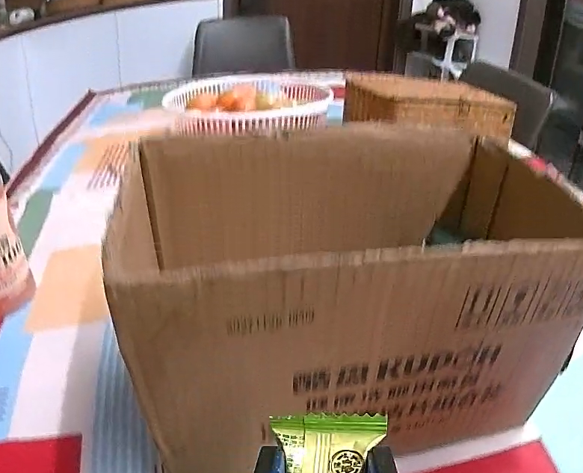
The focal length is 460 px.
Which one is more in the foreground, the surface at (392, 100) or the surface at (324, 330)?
surface at (324, 330)
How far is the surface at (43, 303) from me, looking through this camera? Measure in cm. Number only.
37.4
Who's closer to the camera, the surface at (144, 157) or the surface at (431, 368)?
surface at (431, 368)
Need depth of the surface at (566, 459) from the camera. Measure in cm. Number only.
23.5
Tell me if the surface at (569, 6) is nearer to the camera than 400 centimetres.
yes
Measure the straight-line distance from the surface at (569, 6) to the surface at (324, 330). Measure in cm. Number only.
207.0
